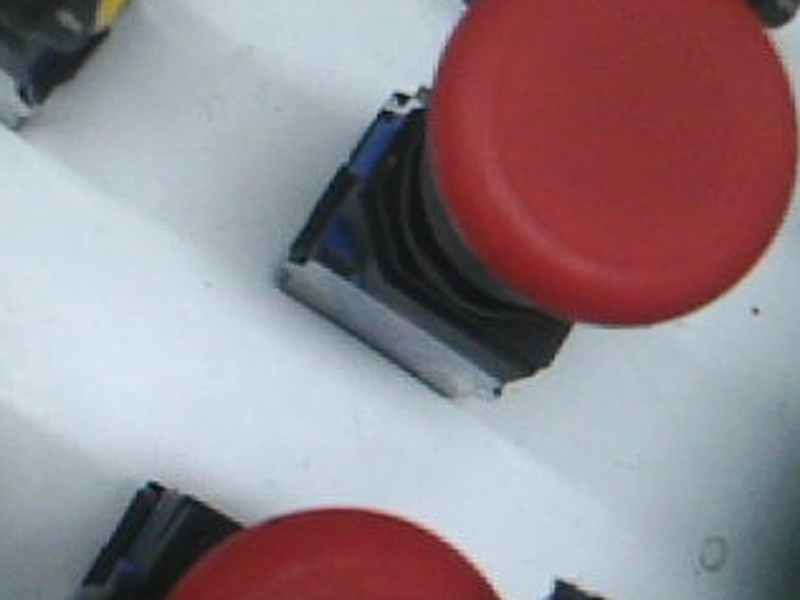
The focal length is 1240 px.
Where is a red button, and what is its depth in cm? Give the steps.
Position in the image: (608, 122)
Edges: (429, 132), (796, 132)
Apparent size = 796 - 429 = 367 px
Actual size ~ 3.7 cm
Distance = focal length * actual size / apparent size = 1240 * 3.7 / 367 = 12.5 cm
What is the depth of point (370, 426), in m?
0.190
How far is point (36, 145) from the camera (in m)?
0.180
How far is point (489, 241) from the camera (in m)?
0.119
